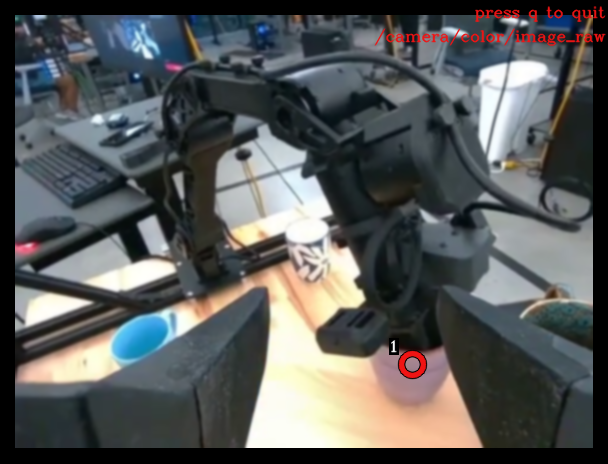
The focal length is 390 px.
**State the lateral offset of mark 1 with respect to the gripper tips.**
Right: 7.1 centimetres.

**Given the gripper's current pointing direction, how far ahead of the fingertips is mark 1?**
18.7 centimetres.

